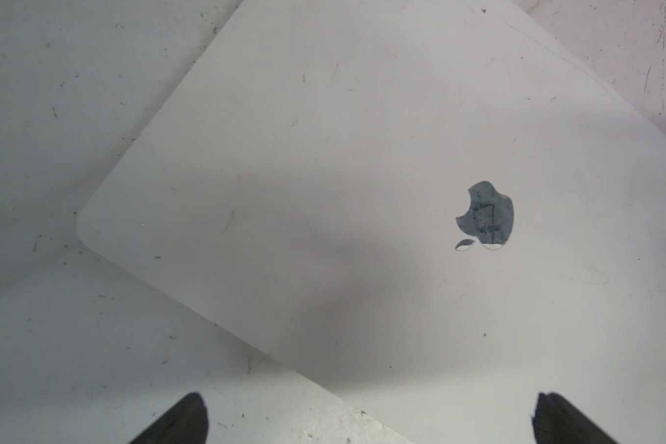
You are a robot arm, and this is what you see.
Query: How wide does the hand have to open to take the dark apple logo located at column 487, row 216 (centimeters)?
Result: Roughly 2.6 centimeters.
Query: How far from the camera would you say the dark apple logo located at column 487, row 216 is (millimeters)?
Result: About 169 millimeters from the camera.
